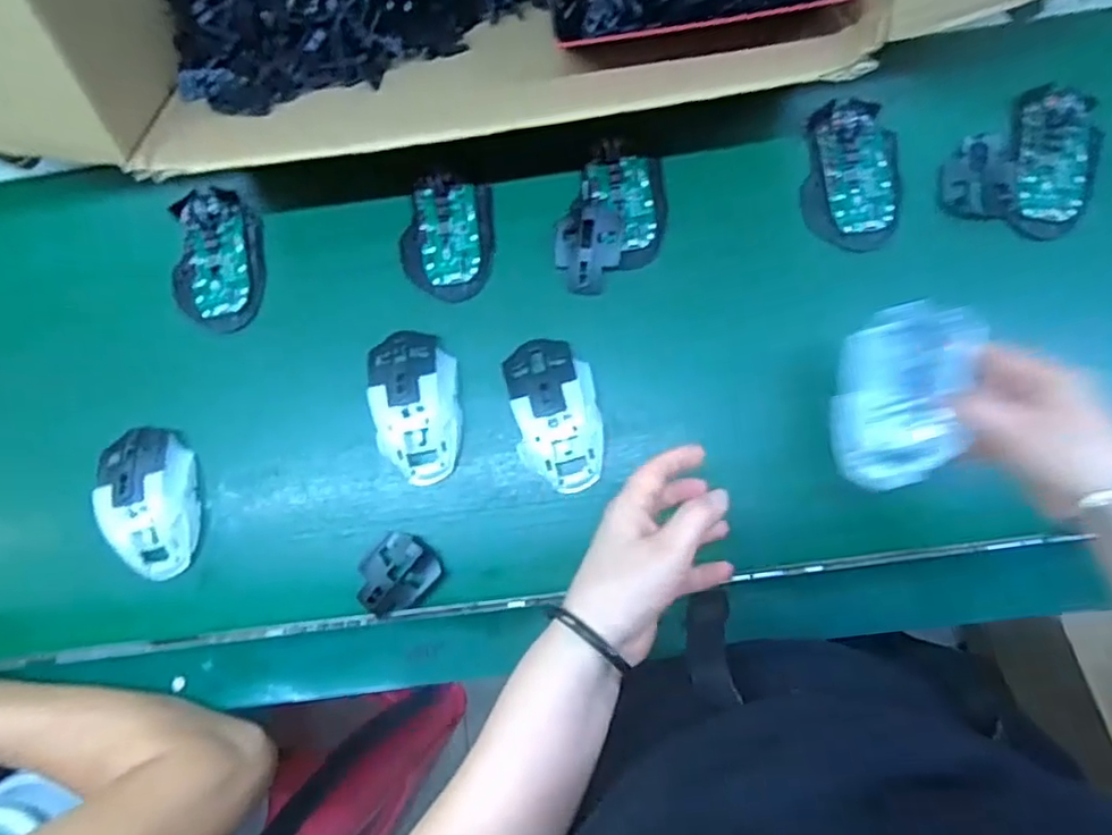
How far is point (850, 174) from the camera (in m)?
0.537
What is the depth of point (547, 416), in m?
0.514
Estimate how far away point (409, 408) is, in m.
0.519
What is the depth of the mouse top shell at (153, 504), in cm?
54.7
